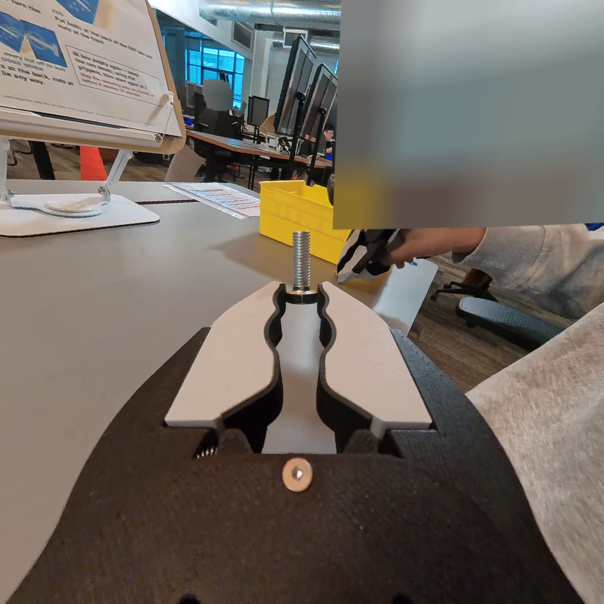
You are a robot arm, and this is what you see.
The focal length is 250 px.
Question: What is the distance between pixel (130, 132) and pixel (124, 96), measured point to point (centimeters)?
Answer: roughly 5.3cm

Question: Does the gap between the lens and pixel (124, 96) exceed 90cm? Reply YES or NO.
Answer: NO

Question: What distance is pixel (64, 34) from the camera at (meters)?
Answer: roughly 0.312m

